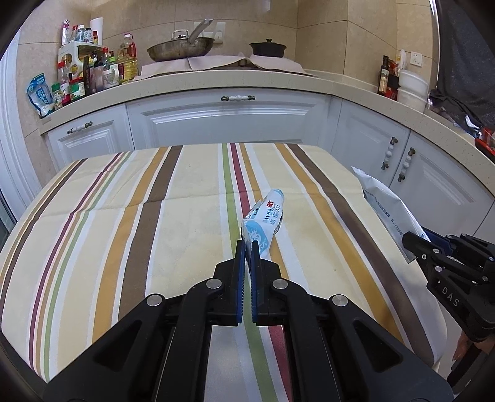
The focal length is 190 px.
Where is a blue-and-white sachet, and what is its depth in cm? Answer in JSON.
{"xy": [264, 221], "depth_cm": 14.6}
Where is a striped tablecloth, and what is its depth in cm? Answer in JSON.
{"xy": [124, 216], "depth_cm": 23.3}
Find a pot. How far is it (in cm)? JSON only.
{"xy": [268, 48], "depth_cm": 68.7}
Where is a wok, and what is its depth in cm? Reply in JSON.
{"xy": [181, 48], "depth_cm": 54.1}
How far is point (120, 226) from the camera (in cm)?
21.8
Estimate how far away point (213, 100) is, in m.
0.566
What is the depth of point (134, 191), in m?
0.281
